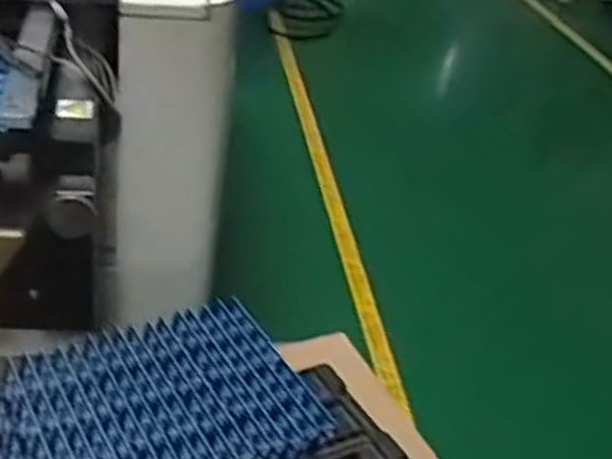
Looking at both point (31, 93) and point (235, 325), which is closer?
point (31, 93)

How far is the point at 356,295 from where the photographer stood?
2.104 meters

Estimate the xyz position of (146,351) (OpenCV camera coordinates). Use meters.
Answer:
(-0.155, 0.119, 0.764)

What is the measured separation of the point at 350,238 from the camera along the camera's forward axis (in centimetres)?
238.0

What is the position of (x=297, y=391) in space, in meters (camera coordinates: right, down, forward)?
(-0.009, 0.151, 0.752)

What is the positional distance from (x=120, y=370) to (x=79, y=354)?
0.148 ft

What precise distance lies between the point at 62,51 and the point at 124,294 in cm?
37.4

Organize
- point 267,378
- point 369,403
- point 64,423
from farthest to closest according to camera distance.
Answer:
point 369,403 → point 267,378 → point 64,423

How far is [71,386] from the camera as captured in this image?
70.9 cm

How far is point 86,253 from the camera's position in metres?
0.802

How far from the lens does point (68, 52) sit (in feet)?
2.805

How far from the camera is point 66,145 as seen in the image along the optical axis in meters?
0.765

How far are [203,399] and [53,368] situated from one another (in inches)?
5.70

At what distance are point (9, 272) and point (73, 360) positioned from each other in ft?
0.427

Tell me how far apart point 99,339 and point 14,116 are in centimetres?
23.2

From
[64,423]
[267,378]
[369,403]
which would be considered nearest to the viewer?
[64,423]

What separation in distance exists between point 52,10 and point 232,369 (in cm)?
45.4

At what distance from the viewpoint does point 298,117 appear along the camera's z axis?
2947mm

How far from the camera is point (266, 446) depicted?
701mm

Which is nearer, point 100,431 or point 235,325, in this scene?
point 100,431

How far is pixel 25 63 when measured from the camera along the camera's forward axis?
752 mm

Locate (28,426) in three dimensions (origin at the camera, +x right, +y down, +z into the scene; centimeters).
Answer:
(-24.4, 17.4, 67.4)

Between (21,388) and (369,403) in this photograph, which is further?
(369,403)
